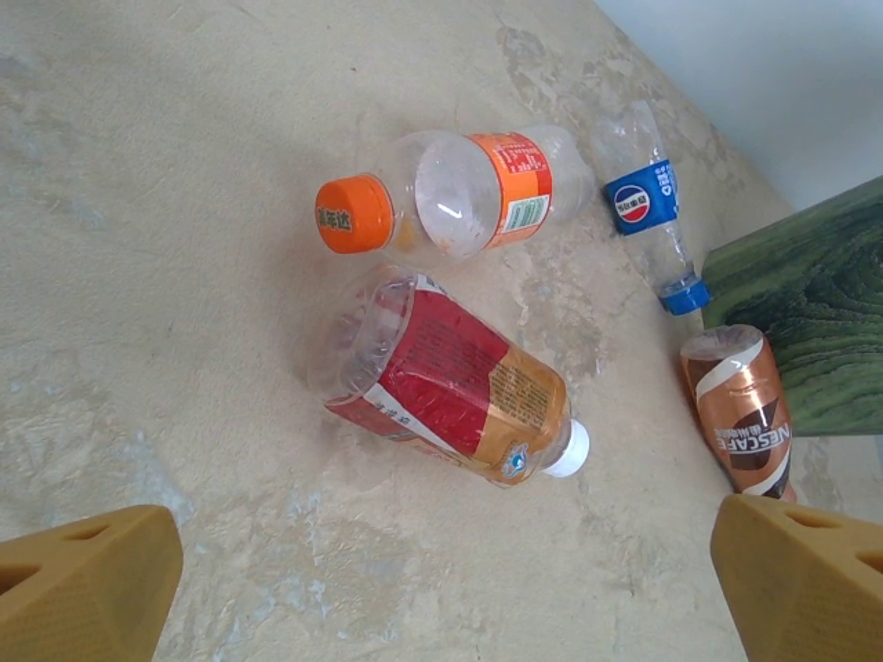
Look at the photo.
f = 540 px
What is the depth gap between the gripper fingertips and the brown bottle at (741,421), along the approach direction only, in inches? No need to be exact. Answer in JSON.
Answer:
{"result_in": 9}
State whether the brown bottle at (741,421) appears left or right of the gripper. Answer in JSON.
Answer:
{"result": "right"}
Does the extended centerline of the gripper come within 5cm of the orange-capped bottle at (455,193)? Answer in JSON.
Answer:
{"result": true}
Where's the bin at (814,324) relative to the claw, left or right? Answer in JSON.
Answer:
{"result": "right"}
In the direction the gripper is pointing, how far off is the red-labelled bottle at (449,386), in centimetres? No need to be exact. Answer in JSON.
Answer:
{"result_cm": 10}
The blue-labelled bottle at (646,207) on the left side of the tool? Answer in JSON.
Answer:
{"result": false}
